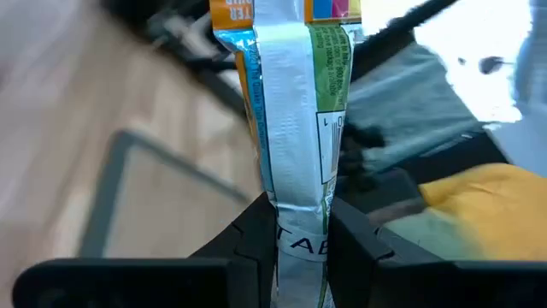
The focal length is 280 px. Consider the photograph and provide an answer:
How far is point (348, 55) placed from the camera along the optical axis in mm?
73

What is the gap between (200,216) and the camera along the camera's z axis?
0.43 metres

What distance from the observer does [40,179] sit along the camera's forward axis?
0.874ft

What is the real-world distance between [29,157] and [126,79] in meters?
0.21

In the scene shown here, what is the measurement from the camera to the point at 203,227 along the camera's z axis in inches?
16.79

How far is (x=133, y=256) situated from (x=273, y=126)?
308 mm

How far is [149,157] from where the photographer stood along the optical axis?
1.308 feet

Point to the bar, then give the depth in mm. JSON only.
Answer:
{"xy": [301, 224], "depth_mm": 81}

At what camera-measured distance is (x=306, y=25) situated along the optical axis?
73 mm

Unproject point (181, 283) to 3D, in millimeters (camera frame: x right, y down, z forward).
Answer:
(-12, 16, 34)

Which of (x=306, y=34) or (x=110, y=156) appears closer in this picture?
(x=306, y=34)

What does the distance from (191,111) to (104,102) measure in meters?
0.19

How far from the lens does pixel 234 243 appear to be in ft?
0.21

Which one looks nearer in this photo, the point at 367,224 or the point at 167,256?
the point at 367,224

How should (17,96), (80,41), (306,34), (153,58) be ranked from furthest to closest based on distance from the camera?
1. (153,58)
2. (80,41)
3. (17,96)
4. (306,34)

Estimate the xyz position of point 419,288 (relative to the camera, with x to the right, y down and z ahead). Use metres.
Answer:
(0.023, 0.021, 0.043)

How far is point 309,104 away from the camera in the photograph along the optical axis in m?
0.07

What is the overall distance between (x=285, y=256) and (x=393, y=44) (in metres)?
0.67
